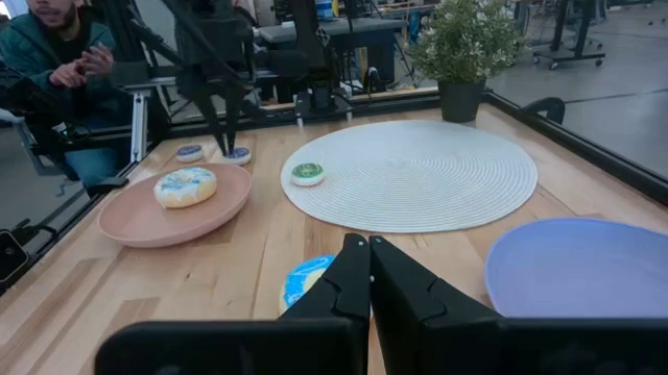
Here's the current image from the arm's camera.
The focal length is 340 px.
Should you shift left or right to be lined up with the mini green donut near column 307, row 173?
I'd say left.
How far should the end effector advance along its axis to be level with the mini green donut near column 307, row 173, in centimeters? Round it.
Approx. 38 centimeters.
